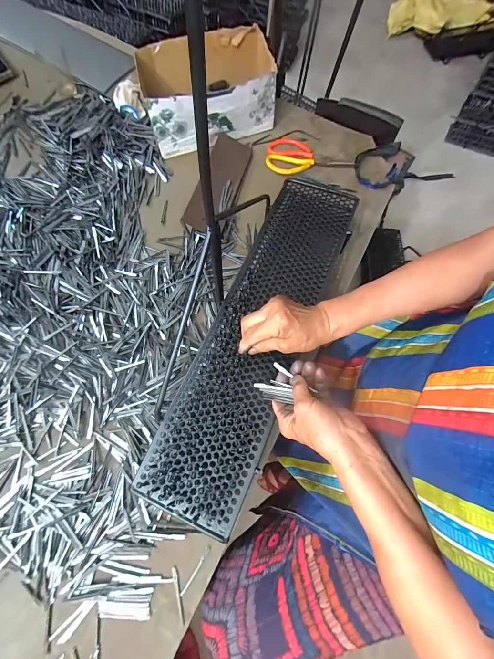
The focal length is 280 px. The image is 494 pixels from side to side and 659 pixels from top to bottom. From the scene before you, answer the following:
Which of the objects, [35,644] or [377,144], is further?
[377,144]

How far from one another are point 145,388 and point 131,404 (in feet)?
0.113

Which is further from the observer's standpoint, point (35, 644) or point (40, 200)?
point (40, 200)

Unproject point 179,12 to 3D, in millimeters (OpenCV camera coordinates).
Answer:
(-245, -1104, 1032)

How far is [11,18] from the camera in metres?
0.884

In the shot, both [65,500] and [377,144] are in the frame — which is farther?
[377,144]

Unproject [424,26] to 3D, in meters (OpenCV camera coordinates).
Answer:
(0.917, -1.571, 1.617)

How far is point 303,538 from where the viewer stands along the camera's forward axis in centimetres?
37.1

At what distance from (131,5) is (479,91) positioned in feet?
4.391

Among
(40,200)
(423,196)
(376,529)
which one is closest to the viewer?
(376,529)

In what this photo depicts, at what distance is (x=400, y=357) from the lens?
35.6 cm

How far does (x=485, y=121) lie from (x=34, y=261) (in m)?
1.757

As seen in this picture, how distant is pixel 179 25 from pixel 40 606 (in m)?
1.656

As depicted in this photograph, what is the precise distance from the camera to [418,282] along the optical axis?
344 millimetres

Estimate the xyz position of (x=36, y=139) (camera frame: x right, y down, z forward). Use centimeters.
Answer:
(-52.3, -46.5, 68.3)

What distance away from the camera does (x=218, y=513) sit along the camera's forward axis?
0.339 m

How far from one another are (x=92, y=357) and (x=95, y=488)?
0.689 feet

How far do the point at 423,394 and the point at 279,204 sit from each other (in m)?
0.407

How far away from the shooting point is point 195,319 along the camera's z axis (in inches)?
20.05

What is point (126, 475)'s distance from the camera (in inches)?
15.66

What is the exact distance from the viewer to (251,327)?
366 millimetres

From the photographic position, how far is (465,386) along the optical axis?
23.0 centimetres

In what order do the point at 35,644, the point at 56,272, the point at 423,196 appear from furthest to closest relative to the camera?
the point at 423,196 → the point at 56,272 → the point at 35,644
